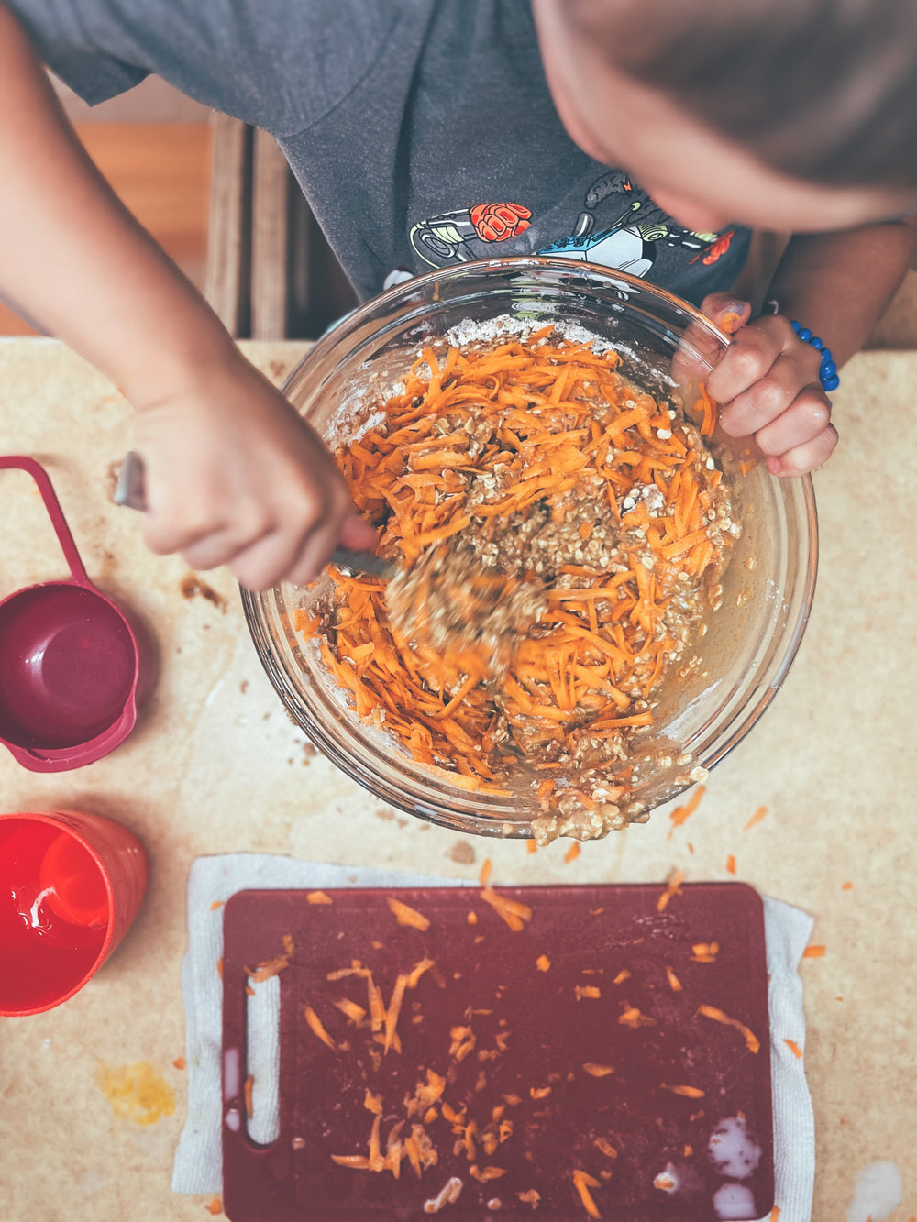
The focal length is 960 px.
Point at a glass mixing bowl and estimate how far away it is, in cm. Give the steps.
Location: (653, 366)
Edges: (433, 272), (678, 791)
Size in the image = sqrt((678 - 433)^2 + (791 - 272)^2) = 574 px
Physical size ≈ 25.5 cm
Distance = focal length * physical size / size in the image = 960 * 25.5 / 574 = 42.6 cm
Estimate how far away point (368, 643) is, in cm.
40.9
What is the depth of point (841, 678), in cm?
50.3
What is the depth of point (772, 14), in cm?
22.9
